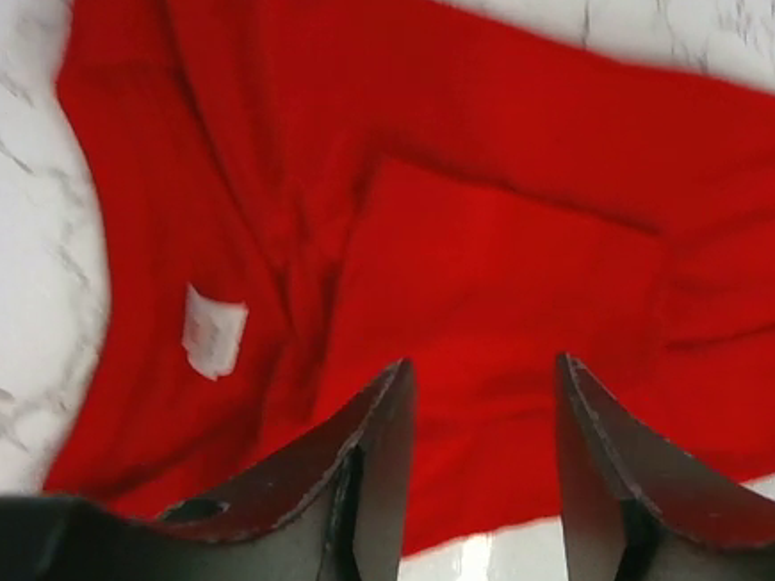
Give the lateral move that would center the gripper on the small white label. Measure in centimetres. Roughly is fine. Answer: Left by 9 centimeters
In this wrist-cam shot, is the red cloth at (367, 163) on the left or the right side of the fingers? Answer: Left
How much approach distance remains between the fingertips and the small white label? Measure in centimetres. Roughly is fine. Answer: ~6 centimeters
